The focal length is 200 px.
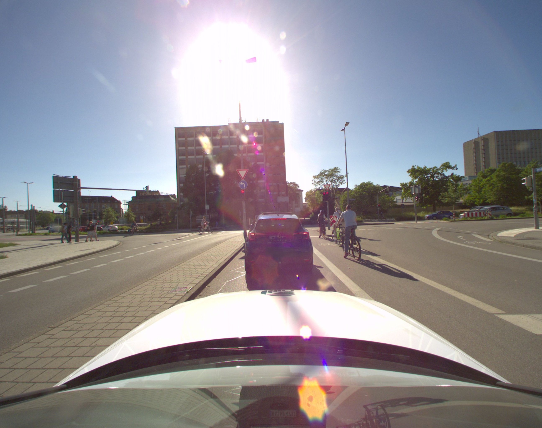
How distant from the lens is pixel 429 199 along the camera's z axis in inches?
1662

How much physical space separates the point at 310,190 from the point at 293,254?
251ft

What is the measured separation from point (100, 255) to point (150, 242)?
5405mm

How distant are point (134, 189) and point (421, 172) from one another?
54.9 meters

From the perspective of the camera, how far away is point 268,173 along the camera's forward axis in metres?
79.9

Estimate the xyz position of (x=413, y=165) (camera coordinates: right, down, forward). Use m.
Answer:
(31.33, -10.47, 45.81)

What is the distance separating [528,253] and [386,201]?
4079cm

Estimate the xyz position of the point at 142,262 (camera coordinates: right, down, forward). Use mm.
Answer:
(-4740, 1766, 7288)

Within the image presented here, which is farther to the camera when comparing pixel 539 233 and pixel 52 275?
pixel 539 233

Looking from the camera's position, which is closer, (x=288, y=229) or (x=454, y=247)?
(x=288, y=229)

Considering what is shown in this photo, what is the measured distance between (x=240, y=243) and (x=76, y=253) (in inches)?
338

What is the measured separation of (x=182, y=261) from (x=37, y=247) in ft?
58.0

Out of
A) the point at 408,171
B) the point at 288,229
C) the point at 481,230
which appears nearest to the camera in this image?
the point at 288,229

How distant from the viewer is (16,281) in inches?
230

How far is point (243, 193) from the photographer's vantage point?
54.5 meters

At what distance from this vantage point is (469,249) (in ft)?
25.7

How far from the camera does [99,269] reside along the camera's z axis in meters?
6.64

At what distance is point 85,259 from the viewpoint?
879 cm

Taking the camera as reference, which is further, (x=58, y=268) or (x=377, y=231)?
(x=377, y=231)

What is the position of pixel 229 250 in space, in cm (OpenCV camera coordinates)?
(-180, 148, 812)

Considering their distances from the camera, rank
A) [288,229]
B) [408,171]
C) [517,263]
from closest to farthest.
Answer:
[288,229], [517,263], [408,171]

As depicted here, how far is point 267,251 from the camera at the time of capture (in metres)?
4.96

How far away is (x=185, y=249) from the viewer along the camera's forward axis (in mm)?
9804
